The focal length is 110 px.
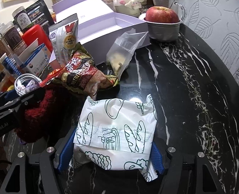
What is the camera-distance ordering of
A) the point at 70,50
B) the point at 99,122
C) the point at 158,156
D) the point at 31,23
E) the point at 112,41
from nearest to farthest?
the point at 158,156 → the point at 99,122 → the point at 70,50 → the point at 112,41 → the point at 31,23

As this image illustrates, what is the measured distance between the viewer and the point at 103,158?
0.276 ft

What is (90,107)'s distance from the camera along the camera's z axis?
0.10 metres

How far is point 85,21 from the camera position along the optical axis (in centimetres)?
31.1

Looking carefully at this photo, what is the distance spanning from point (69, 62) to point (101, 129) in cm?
9.8

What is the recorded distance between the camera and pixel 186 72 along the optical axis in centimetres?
16.1

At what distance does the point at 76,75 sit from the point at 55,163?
0.10 metres

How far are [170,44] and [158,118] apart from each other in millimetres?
188

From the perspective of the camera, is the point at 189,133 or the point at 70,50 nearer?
the point at 189,133

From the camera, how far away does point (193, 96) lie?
13.4 centimetres

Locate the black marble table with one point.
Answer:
[193, 86]

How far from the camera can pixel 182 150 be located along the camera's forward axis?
0.10m

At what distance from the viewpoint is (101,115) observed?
101mm

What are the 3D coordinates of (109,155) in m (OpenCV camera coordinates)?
(-0.008, 0.050, 0.084)

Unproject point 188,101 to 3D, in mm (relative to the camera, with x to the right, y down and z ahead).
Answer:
(97, 6, 133)

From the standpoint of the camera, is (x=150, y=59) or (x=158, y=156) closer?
(x=158, y=156)

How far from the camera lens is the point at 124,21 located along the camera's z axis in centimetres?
28.1

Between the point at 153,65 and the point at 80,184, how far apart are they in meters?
0.22
